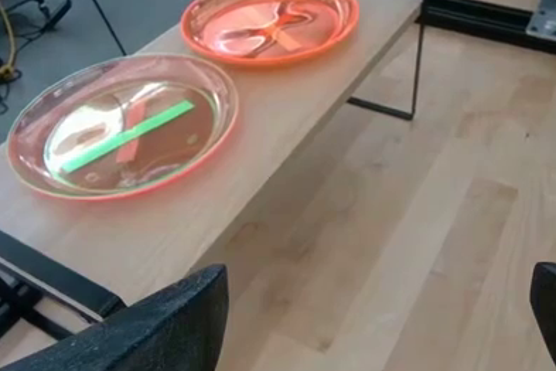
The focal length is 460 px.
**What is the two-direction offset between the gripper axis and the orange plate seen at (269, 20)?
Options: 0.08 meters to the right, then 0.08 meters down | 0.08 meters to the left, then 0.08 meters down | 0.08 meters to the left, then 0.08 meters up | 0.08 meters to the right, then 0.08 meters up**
0.08 meters to the left, then 0.08 meters up

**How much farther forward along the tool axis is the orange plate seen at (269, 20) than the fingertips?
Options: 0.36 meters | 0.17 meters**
0.36 meters

